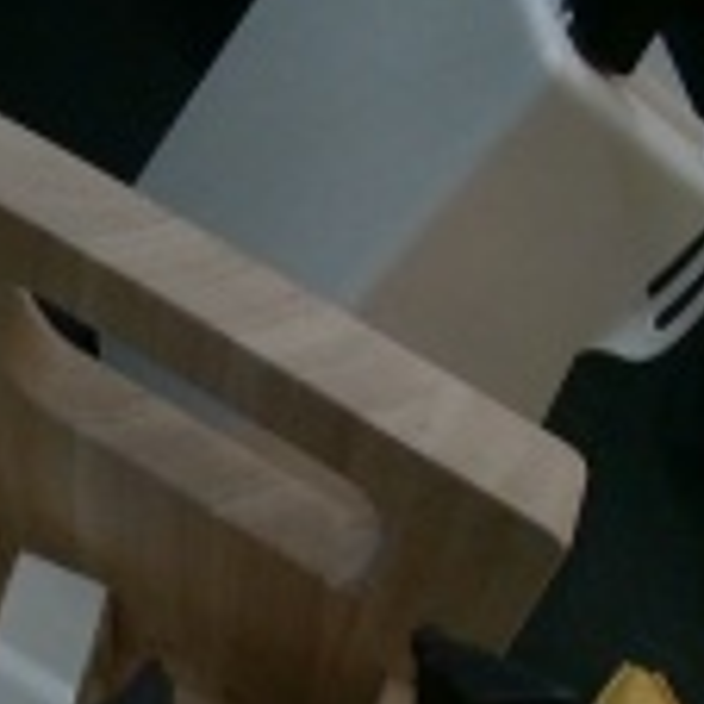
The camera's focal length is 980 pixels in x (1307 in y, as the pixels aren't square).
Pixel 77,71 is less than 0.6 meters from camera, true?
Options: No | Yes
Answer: Yes
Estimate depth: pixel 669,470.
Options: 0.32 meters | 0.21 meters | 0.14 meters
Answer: 0.32 meters
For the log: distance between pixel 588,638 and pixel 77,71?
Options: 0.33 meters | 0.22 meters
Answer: 0.22 meters
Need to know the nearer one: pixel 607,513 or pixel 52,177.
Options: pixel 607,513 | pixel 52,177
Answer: pixel 52,177
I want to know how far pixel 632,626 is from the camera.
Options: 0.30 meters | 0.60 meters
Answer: 0.30 meters
